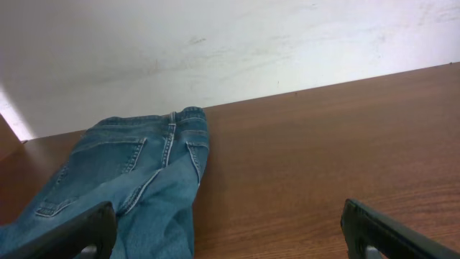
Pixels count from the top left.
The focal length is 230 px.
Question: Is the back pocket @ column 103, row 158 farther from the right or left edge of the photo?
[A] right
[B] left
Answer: [A]

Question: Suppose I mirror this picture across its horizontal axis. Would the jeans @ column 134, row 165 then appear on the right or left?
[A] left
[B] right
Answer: [A]

